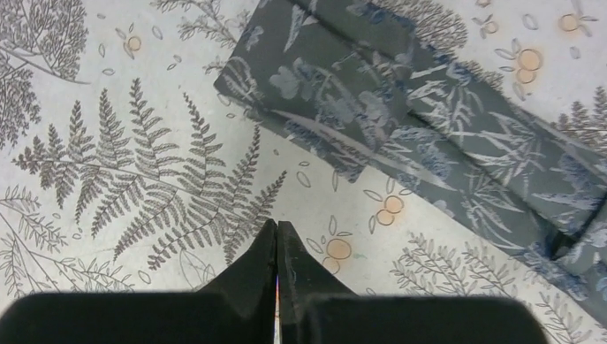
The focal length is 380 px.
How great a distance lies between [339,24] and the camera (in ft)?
0.50

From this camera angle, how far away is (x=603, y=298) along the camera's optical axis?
0.588ft

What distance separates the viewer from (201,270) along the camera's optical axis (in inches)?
8.18

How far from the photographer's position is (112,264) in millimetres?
211

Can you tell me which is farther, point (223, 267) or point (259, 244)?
point (223, 267)

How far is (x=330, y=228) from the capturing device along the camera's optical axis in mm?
203

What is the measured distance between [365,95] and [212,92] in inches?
3.39

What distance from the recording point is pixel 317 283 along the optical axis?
0.08 meters

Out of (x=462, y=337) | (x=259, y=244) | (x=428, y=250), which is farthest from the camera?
(x=428, y=250)

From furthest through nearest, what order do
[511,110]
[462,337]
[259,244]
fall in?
1. [511,110]
2. [259,244]
3. [462,337]

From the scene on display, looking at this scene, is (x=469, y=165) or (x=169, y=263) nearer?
(x=469, y=165)

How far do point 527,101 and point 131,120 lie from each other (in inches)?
8.11

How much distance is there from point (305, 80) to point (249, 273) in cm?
9.6

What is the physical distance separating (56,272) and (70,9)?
0.493ft

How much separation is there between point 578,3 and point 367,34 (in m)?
0.12

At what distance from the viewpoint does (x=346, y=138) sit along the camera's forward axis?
0.17m

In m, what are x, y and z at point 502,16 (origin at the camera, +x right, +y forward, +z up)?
(0.097, 0.194, 0.076)

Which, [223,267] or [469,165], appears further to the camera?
[223,267]

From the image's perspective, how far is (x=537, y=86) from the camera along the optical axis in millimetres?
194

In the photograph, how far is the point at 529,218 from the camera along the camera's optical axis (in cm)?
18.3

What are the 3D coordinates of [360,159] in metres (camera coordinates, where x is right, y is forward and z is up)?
(0.025, 0.169, 0.005)

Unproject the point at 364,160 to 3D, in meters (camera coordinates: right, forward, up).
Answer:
(0.026, 0.169, 0.005)

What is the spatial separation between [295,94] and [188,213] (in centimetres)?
9.3
